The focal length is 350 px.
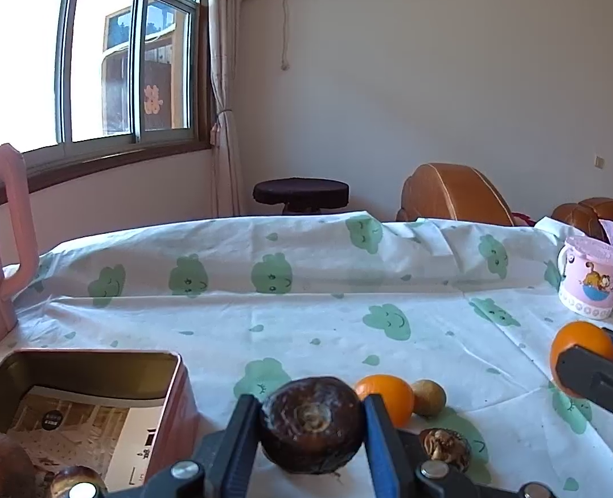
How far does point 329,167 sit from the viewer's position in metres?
2.479

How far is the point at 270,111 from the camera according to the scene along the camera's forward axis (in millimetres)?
2412

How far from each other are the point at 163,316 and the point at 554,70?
9.758ft

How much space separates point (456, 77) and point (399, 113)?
52.1cm

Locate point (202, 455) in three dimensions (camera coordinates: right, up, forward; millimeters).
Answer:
(-28, -53, 77)

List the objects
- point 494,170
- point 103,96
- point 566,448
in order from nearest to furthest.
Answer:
point 566,448 < point 103,96 < point 494,170

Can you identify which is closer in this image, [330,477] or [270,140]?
[330,477]

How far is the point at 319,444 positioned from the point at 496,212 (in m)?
1.346

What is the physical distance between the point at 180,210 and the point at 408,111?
1.654m

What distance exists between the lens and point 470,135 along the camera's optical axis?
222.7 centimetres

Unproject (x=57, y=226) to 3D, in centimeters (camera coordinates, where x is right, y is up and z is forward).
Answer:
(-93.6, 13.5, 107.6)

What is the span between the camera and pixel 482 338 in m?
0.286

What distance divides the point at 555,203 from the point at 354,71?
1.802 meters

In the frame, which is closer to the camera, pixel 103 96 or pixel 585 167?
pixel 103 96

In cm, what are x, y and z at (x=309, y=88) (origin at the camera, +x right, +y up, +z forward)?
(1.7, 117.0, 233.1)

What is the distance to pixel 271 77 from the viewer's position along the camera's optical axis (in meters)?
2.336

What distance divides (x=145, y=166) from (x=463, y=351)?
173.2cm

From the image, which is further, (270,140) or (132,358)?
(270,140)

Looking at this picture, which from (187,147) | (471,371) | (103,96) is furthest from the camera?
(187,147)

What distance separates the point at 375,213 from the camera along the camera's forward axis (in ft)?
8.289

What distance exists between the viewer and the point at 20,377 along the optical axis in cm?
18.3

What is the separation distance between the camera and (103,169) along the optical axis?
51.62 inches

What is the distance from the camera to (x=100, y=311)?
1.020 ft
